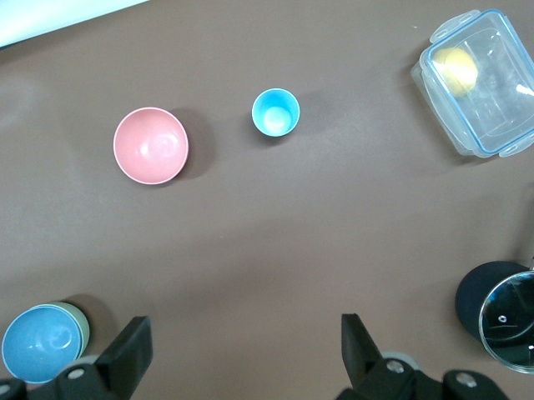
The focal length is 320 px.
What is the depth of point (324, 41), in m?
0.574
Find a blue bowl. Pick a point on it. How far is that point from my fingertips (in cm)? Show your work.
Where the fingertips would meet: pixel (247, 318), depth ≈ 16.4 cm
Blue bowl: pixel (275, 108), depth ≈ 58.6 cm
Forward = object depth − fingertip depth = 58.6 − 16.4 = 42.2 cm
Right of the fingertips ≈ 2.3 cm
Down from the fingertips ≈ -22.8 cm
Total distance = √(forward² + right² + down²) = √(42.2² + 2.3² + (-22.8)²) = 48.0 cm
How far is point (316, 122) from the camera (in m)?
0.588
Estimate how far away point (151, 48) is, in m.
0.597
